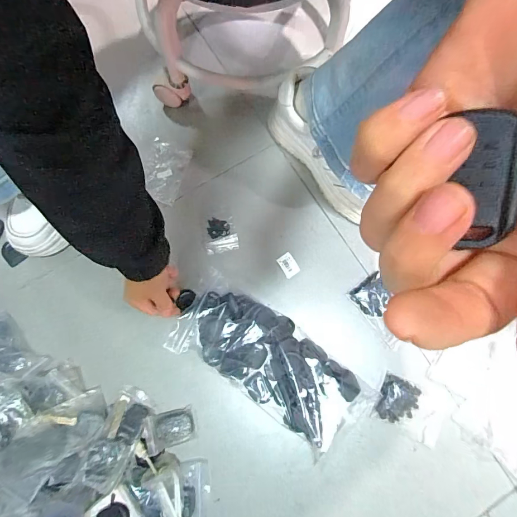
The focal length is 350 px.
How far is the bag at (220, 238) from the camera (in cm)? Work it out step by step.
Edges: (213, 216), (213, 254)
Real span ≈ 5.8 cm
Apparent span = 254 − 216 = 38 px
Distance from the camera = focal length × real span ÷ apparent span = 350 × 5.8 ÷ 38 = 53.4 cm
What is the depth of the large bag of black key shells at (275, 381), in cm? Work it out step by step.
Edges: (178, 296), (348, 414)
Real span ≈ 28.5 cm
Apparent span = √((348 − 178)² + (414 − 296)²) = 207 px
Distance from the camera = focal length × real span ÷ apparent span = 350 × 28.5 ÷ 207 = 48.2 cm
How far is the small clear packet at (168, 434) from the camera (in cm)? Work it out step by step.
Edges: (141, 437), (194, 418)
Real span ≈ 7.5 cm
Apparent span = √((194 − 141)² + (437 − 418)²) = 56 px
Distance from the camera = focal length × real span ÷ apparent span = 350 × 7.5 ÷ 56 = 46.9 cm
